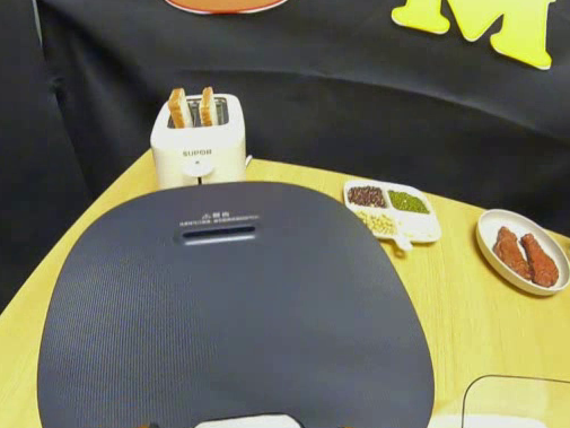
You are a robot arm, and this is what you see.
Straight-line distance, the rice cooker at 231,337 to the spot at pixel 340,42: 24.9 in.
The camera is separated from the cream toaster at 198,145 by 15.7 in.
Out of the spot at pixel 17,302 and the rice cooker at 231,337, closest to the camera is the rice cooker at 231,337.
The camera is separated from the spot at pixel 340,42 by 23.6 in.
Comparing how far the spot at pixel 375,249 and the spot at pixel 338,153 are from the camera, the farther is the spot at pixel 338,153.
